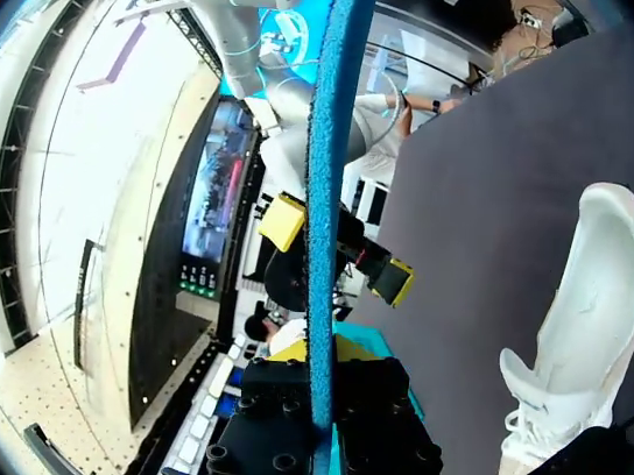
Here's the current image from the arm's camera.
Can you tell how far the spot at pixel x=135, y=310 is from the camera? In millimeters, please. Roughly 4703 millimeters.
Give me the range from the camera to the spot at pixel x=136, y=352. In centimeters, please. Roughly 473.8 centimeters.
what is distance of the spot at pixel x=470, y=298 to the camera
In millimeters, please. Roughly 335 millimeters.
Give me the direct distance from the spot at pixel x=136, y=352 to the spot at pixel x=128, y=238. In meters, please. Roughly 3.083 meters.
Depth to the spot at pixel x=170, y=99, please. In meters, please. Roughly 4.148 meters.
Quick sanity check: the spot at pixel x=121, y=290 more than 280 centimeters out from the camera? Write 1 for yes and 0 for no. 1
